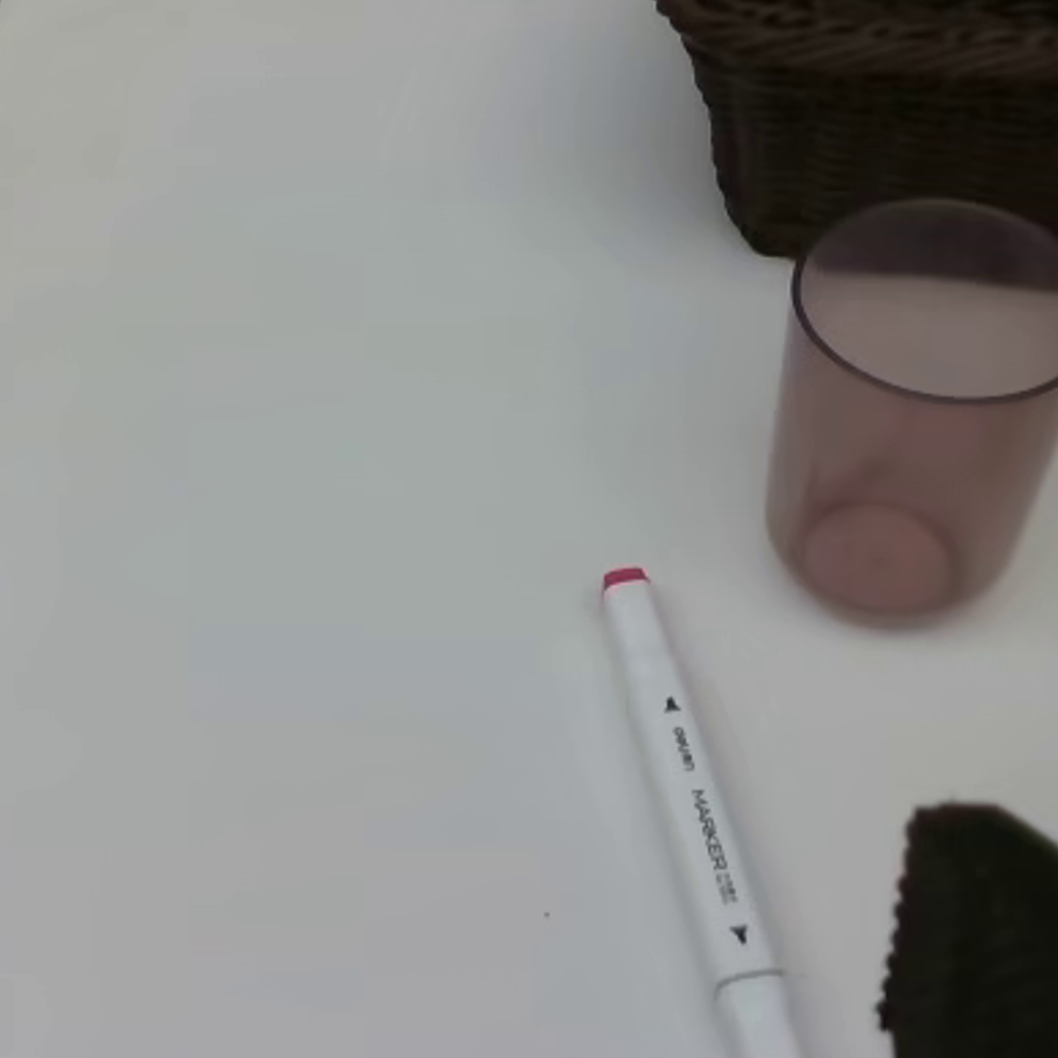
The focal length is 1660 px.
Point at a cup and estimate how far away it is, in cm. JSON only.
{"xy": [950, 323], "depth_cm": 41.6}
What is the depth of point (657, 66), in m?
0.613
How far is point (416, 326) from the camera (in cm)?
53.5
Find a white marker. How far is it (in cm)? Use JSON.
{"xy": [701, 835], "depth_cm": 40.3}
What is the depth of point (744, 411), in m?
0.500
